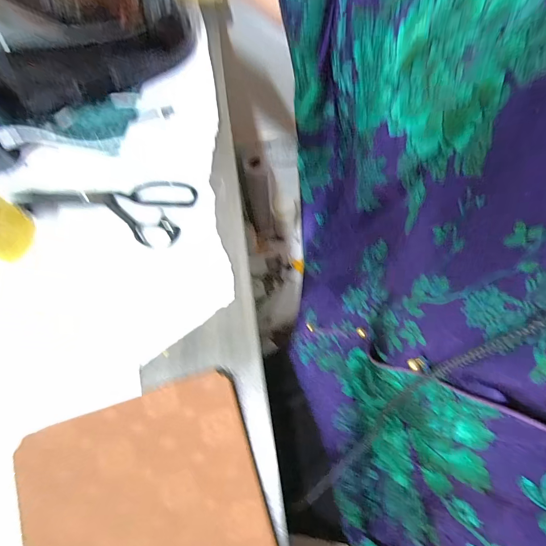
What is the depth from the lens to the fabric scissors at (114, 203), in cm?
40.0
